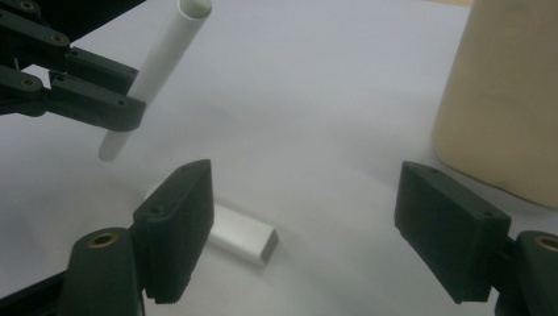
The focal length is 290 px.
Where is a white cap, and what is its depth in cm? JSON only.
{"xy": [240, 237], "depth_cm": 16.2}
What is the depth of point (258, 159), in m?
0.222
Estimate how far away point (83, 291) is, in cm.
4.8
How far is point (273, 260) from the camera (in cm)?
17.1
